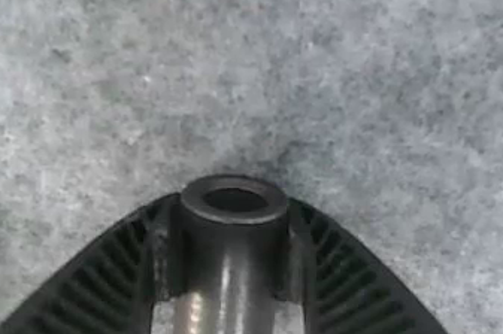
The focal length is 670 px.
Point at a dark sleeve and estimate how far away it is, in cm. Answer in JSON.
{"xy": [227, 295], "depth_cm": 11.2}
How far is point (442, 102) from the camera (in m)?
0.115
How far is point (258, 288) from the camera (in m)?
0.113
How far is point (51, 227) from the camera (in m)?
0.130
